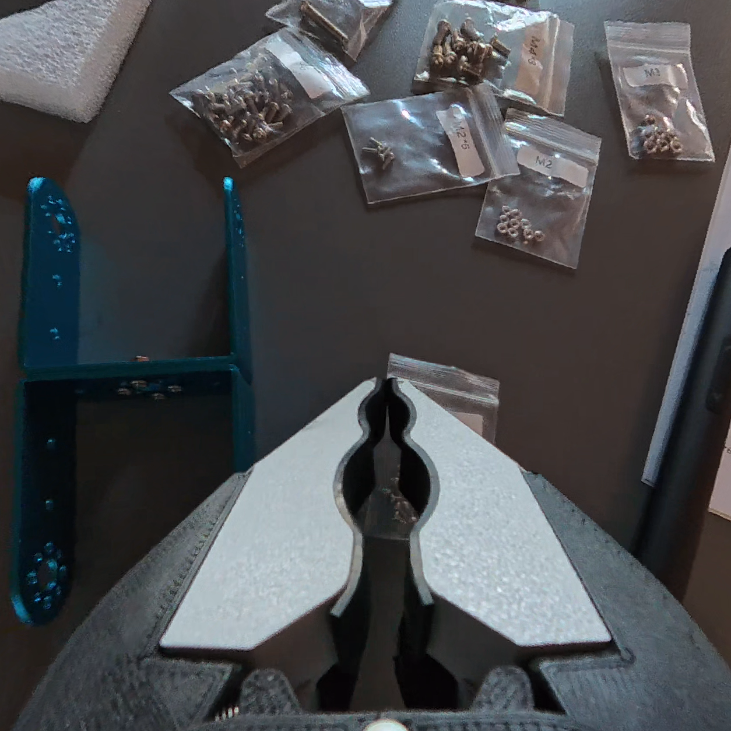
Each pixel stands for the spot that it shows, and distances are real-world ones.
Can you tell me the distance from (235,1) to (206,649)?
0.231 metres

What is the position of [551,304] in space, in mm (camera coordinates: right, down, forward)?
(71, -20, 177)

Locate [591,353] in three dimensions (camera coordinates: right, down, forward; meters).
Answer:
(0.085, -0.002, 0.172)

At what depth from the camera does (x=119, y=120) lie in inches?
7.35

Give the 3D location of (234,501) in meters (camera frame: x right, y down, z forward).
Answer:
(-0.024, 0.027, 0.088)

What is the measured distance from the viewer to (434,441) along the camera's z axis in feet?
0.338

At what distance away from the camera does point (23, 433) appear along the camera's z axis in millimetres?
125

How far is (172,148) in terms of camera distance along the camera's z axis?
185mm

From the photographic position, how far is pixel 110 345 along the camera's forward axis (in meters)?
0.160

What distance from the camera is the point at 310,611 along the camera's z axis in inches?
2.56

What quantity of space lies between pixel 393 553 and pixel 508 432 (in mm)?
57

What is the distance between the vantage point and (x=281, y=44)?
0.199m

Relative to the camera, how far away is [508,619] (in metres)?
0.062

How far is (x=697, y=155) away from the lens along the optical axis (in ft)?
0.662

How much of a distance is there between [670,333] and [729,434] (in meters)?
0.043
